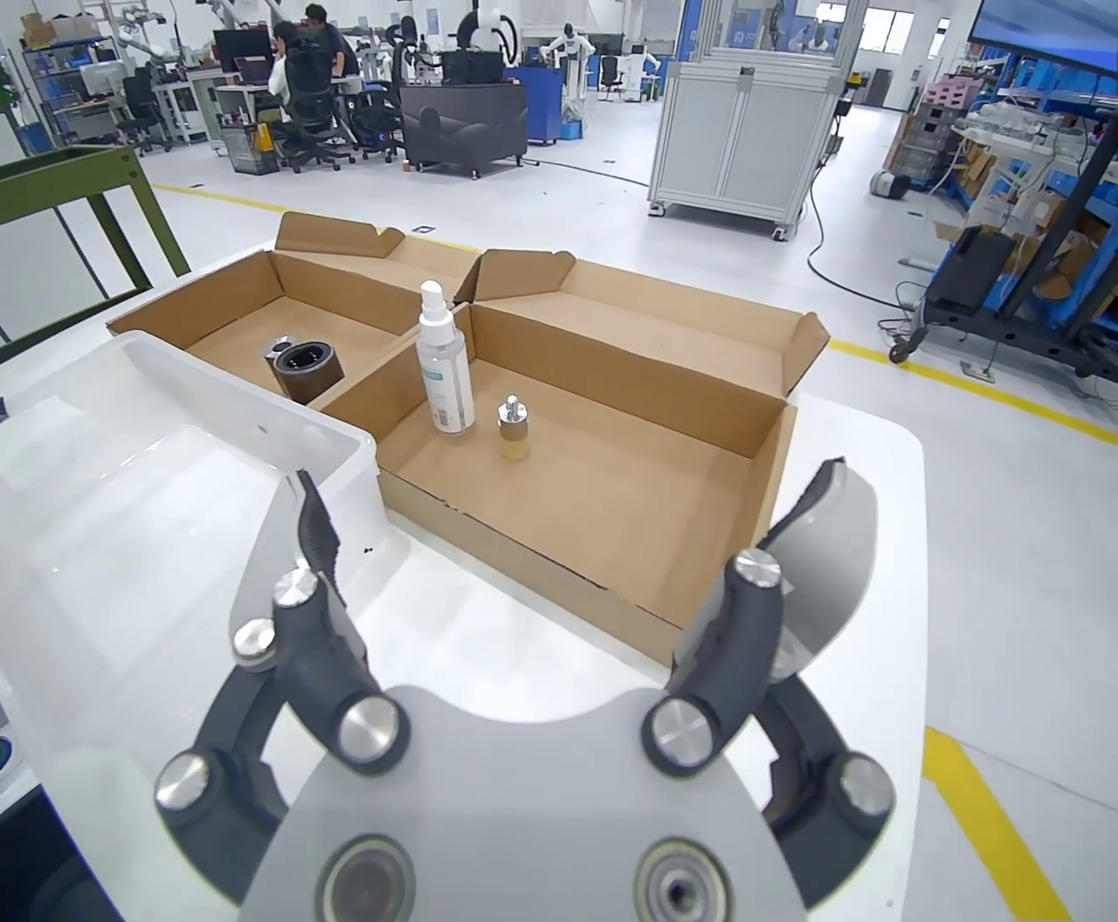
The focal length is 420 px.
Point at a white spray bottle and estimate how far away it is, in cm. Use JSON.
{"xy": [441, 368], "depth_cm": 34.0}
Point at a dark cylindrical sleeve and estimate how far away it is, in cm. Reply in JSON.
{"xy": [306, 372], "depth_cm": 35.4}
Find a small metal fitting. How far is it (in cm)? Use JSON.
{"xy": [515, 428], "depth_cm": 34.9}
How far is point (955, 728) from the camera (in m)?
0.689
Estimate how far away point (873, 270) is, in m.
2.120
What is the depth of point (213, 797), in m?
0.057
